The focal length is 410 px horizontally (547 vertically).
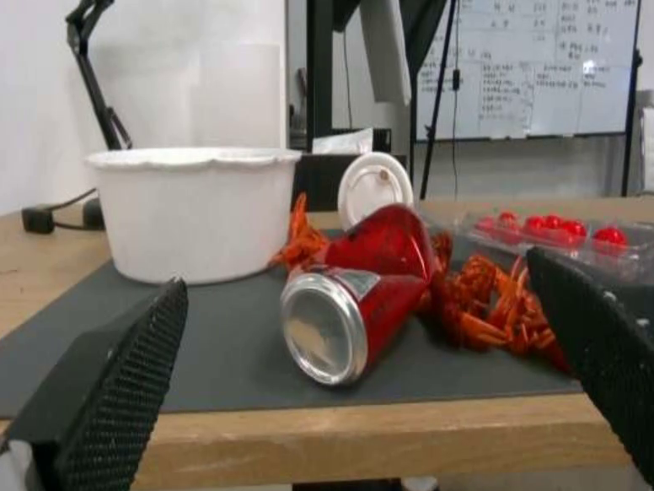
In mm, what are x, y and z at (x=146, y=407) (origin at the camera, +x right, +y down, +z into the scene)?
(-41, 27, 92)

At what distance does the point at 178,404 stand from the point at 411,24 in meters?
1.323

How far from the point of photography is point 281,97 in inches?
30.27

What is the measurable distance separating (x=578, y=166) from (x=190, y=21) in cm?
292.9

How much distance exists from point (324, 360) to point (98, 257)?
13.74 inches

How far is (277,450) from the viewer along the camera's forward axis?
19.3 centimetres

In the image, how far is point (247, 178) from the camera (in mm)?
365

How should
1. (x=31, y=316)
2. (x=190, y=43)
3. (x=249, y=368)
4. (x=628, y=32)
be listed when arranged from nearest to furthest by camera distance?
(x=249, y=368) < (x=31, y=316) < (x=190, y=43) < (x=628, y=32)

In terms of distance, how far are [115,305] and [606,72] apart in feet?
10.233

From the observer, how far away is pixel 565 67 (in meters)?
2.597

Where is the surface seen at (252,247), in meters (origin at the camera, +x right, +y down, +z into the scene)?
(-0.070, 0.002, 0.387)

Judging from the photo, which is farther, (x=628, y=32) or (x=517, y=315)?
(x=628, y=32)

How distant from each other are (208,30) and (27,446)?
789mm

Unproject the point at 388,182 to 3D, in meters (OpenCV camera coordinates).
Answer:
(0.072, -0.055, 0.483)

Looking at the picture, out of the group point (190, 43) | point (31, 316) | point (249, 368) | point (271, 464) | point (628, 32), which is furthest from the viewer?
point (628, 32)

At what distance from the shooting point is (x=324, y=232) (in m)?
0.587

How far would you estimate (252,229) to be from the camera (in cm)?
38.2

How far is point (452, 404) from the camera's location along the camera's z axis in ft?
0.698

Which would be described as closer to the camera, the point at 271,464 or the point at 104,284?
the point at 271,464

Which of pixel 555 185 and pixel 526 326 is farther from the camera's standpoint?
pixel 555 185

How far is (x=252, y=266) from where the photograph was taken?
0.391 metres

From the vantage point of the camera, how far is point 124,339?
0.283ft

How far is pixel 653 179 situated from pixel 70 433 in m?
2.223
